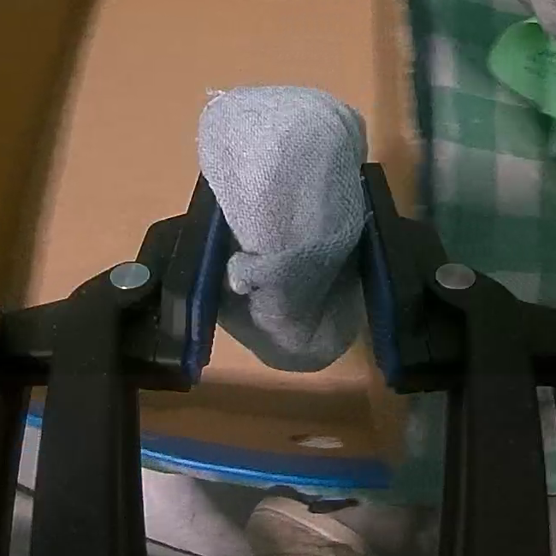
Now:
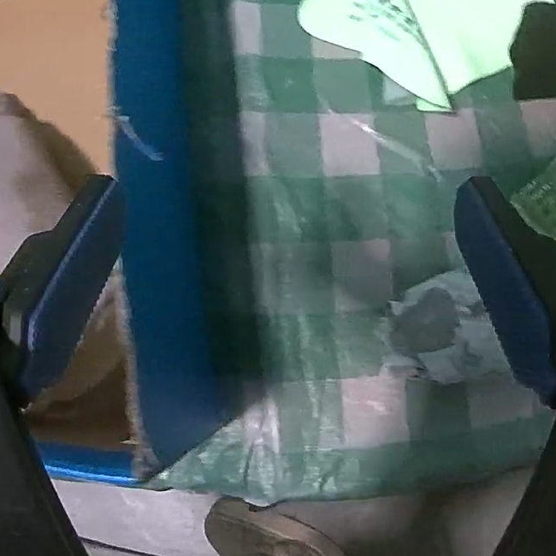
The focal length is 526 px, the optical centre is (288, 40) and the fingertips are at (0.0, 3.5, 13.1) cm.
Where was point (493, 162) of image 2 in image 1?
out of view
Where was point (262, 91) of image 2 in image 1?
[454, 123]
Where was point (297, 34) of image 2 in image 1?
[484, 76]
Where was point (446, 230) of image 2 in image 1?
out of view
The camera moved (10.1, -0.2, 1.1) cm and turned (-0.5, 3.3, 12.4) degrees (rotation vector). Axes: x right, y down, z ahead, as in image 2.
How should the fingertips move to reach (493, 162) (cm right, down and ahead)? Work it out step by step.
Same point in image 1: out of view, so can't triangulate
Estimated depth ≈ 27.0 cm
Right of the camera ≈ 11.4 cm
Down from the camera ≈ 6.8 cm
Offset = (right, down, depth) - fingertips = (11.4, 6.8, 27.0) - (0.0, 3.5, 13.1) = (11.4, 3.3, 13.9) cm
If I closed now, would that point be between the fingertips? no
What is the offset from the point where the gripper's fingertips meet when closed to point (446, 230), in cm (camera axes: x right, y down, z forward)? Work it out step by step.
Same point in image 1: out of view, so can't triangulate
Estimated depth ≈ 25.1 cm
Right of the camera ≈ 8.2 cm
Down from the camera ≈ 9.9 cm
Offset = (right, down, depth) - fingertips = (8.2, 9.9, 25.1) - (0.0, 3.5, 13.1) = (8.2, 6.4, 12.0) cm
If I closed now, would that point be between the fingertips? no
